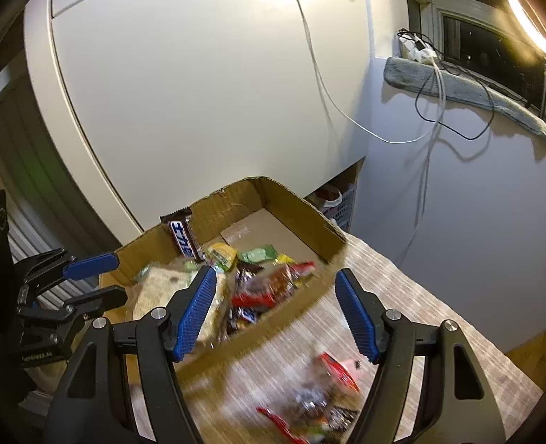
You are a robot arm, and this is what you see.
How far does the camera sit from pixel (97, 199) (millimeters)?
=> 222 mm.
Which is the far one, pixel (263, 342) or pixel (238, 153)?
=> Pixel (238, 153).
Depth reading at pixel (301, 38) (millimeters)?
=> 278 mm.
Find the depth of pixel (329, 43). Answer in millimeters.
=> 312 mm.
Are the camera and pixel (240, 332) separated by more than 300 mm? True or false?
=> False.
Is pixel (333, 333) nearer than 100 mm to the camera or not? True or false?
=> False.
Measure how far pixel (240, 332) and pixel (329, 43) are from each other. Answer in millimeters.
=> 490 mm.
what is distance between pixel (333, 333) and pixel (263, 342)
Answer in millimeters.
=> 71 mm.
